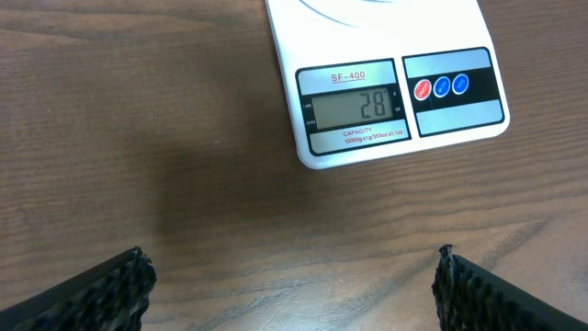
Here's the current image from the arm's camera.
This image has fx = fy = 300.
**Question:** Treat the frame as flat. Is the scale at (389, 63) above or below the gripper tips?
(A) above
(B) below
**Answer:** (A)

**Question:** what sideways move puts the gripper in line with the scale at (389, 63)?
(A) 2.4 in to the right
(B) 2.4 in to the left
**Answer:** (A)

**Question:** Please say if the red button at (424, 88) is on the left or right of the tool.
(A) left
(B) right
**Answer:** (B)

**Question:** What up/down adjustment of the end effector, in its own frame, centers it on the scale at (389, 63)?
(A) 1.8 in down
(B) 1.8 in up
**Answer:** (B)

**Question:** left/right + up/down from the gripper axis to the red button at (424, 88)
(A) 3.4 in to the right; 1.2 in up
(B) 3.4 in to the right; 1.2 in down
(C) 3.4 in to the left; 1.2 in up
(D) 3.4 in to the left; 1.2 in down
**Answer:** (A)

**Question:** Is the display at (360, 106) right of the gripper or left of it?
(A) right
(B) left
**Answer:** (A)

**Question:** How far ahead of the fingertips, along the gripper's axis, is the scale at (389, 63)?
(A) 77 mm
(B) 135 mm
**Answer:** (B)

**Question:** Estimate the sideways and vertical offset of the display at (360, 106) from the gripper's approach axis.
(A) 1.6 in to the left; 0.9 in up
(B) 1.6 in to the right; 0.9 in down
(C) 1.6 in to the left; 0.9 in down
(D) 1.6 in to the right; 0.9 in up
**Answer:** (D)

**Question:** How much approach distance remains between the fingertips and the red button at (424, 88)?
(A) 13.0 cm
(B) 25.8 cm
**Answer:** (A)

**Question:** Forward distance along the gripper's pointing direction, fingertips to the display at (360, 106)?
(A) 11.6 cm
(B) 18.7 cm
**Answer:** (A)

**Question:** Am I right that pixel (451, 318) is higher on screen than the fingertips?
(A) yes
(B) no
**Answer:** (B)

